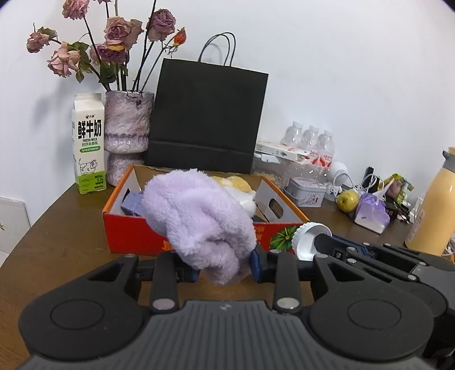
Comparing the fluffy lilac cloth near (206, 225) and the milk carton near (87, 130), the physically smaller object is the fluffy lilac cloth.
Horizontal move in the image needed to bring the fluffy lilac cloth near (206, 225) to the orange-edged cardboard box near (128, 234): left.
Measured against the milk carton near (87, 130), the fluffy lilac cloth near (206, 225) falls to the right in the image.
